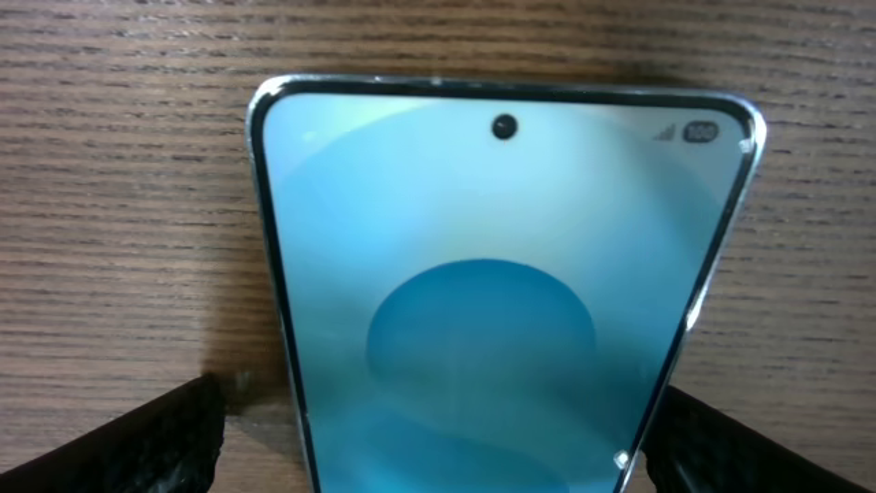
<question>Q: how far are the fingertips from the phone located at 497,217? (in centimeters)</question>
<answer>4.9 centimeters.</answer>
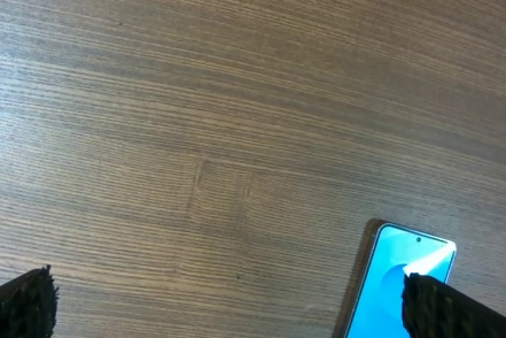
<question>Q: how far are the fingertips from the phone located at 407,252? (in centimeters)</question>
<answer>23.7 centimeters.</answer>
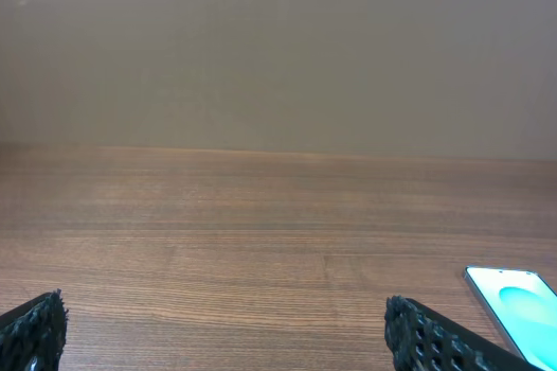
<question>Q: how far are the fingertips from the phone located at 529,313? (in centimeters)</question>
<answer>34.9 centimeters.</answer>
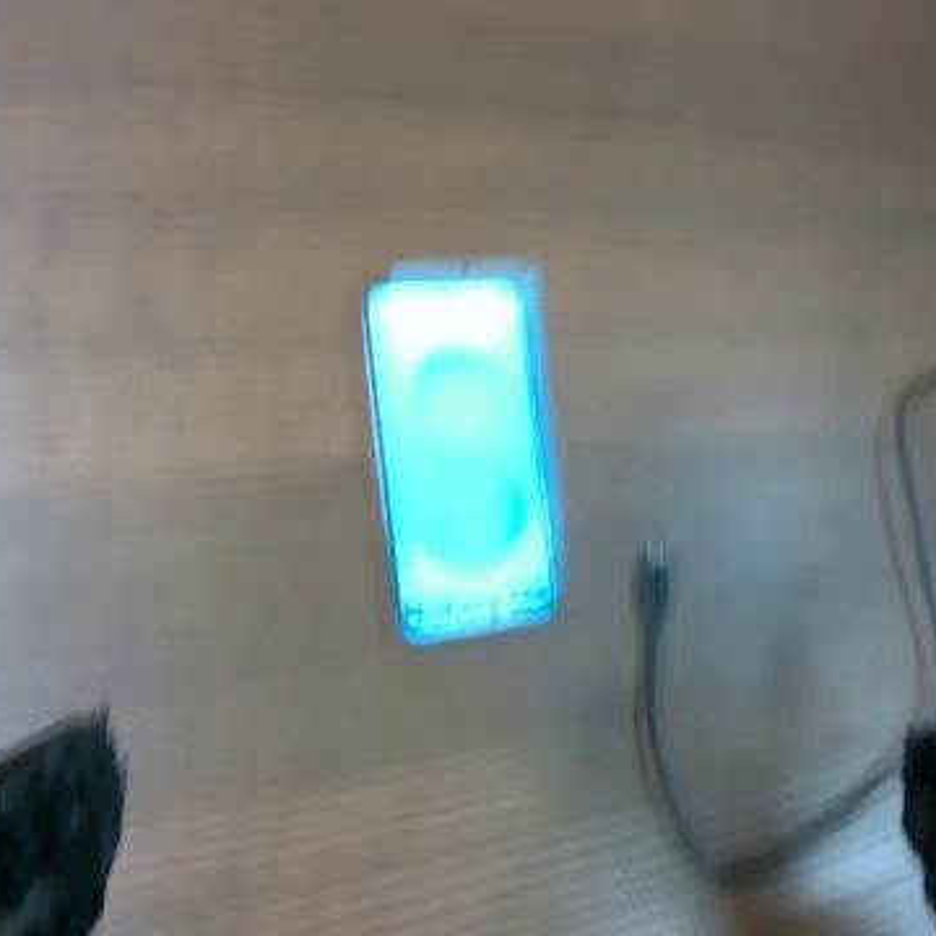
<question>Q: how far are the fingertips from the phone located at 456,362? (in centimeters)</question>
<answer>27.6 centimeters.</answer>
